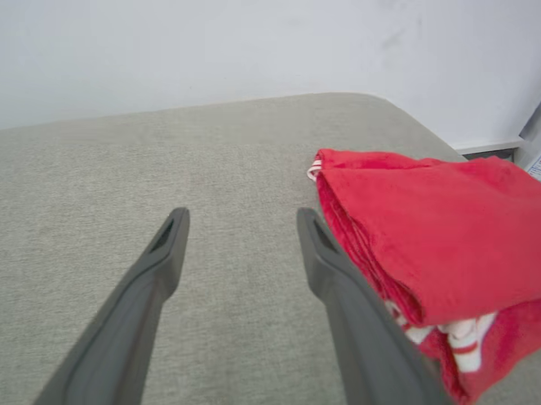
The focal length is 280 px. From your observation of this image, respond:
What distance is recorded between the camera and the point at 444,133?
0.774 metres

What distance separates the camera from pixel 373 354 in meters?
0.065

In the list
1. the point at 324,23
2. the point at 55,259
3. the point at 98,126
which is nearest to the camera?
the point at 55,259

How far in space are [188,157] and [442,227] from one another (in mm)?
228

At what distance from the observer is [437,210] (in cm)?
20.9

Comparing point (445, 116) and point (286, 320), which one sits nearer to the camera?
point (286, 320)

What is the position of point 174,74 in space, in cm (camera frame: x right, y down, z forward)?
(-18.4, -24.8, 51.3)

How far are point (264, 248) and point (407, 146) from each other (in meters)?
0.222

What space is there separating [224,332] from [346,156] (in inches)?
7.35

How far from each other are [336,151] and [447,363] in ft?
0.597

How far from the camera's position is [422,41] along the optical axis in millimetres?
590

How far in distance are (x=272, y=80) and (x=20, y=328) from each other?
55.2 centimetres

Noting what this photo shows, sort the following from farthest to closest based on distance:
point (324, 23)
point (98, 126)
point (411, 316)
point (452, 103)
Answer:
1. point (452, 103)
2. point (324, 23)
3. point (98, 126)
4. point (411, 316)

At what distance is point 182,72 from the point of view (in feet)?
1.691

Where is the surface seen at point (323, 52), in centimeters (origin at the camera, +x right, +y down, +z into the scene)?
(10.5, -29.9, 55.5)

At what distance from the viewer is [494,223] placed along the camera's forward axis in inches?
7.86

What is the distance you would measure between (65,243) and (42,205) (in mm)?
60

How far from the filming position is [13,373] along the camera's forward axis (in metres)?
0.139

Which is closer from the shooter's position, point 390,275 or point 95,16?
point 390,275

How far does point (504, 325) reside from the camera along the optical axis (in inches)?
7.01

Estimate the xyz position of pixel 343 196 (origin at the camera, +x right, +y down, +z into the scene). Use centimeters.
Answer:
(5.4, -0.5, 21.4)

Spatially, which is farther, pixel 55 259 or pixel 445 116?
pixel 445 116

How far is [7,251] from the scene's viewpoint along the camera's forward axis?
0.190m
